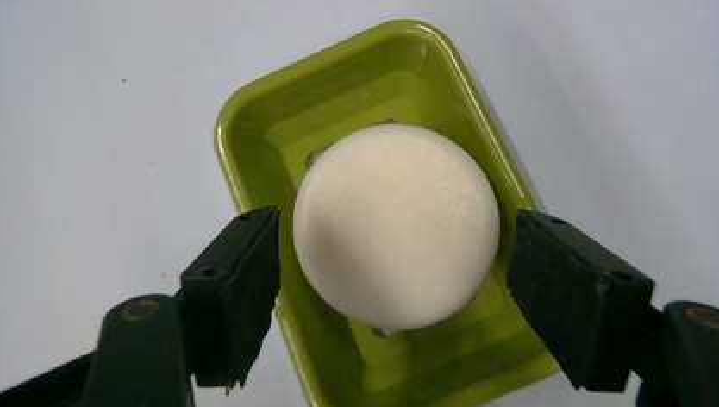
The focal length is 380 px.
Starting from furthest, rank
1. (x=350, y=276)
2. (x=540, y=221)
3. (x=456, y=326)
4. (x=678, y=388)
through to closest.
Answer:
(x=456, y=326) → (x=350, y=276) → (x=540, y=221) → (x=678, y=388)

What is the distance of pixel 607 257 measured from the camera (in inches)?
2.75

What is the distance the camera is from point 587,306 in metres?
0.07

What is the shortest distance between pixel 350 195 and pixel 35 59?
19.1 cm

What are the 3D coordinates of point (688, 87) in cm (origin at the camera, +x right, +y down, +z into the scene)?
(13.4, -4.7, 15.2)

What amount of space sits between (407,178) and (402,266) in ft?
0.09

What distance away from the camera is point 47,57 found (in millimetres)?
187

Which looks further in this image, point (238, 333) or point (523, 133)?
point (523, 133)

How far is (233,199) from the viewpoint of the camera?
0.13 meters

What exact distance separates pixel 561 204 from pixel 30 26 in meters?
0.27

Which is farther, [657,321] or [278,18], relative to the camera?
[278,18]

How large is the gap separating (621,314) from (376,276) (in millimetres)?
61

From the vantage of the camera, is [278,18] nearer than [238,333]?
No

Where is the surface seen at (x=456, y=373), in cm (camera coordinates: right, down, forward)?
(3.2, 5.6, 12.3)

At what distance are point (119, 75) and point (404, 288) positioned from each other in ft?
0.56

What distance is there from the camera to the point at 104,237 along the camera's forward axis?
16.9 cm

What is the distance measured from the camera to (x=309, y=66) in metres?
0.13

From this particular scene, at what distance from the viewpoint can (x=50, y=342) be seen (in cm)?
16.5

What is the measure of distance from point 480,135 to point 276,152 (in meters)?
0.08

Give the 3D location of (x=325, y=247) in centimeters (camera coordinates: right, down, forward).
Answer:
(-1.0, 1.3, 11.2)

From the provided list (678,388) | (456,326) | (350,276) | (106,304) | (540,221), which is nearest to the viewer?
(678,388)

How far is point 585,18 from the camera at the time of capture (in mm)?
160

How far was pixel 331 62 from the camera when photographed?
0.432 ft
